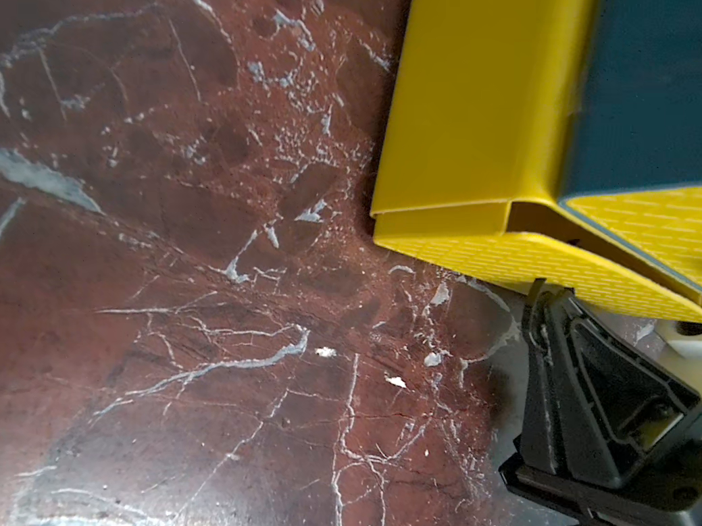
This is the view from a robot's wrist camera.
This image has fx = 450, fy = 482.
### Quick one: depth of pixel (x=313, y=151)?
0.195 m

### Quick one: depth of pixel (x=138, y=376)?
0.143 m

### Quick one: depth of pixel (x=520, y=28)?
0.180 m

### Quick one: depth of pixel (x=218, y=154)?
0.164 m

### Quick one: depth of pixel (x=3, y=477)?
0.113 m

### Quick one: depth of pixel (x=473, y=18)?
0.197 m

